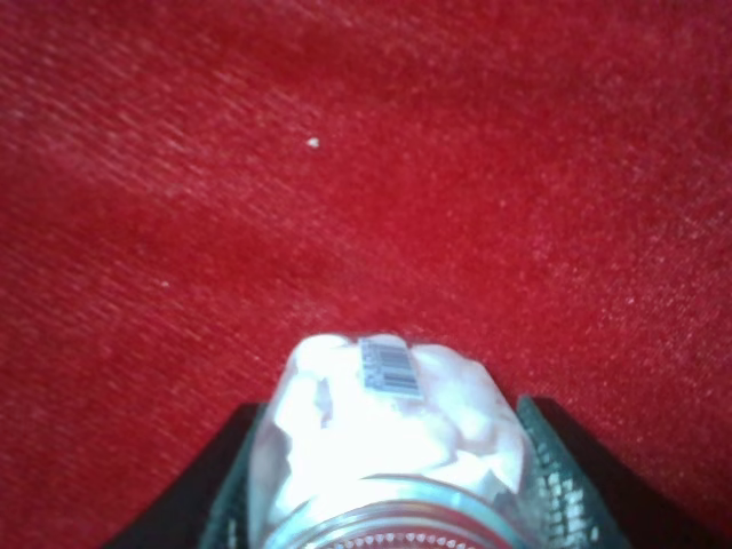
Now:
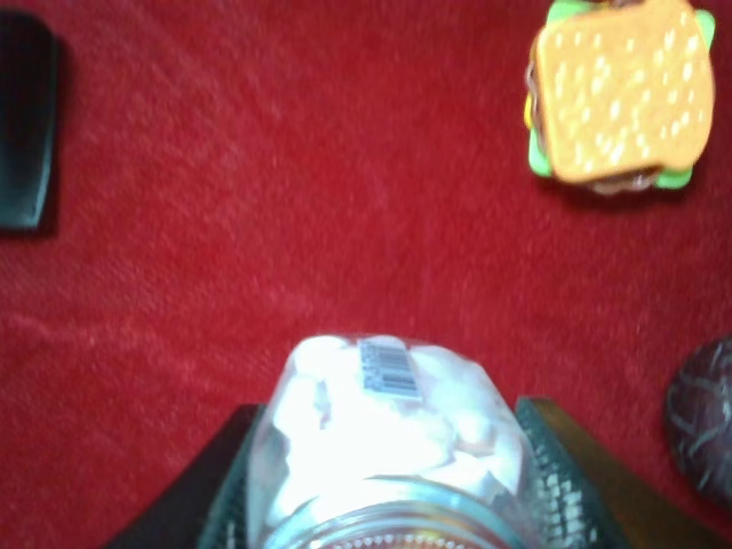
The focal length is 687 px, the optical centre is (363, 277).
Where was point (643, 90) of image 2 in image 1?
out of view
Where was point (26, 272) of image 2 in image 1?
out of view
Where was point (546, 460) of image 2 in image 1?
on the gripper
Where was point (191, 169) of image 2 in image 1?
out of view
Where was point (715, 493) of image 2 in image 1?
out of view
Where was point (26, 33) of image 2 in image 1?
out of view
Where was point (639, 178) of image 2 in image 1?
out of view
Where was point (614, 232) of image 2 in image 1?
out of view
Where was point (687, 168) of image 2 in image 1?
out of view
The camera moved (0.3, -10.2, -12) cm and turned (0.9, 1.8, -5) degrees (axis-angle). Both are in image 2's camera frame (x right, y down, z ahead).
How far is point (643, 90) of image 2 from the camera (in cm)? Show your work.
Same point in image 1: out of view, so can't triangulate
Estimated depth ~ 21.2 cm
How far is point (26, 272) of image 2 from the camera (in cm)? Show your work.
Same point in image 1: out of view, so can't triangulate
Estimated depth ~ 26.0 cm
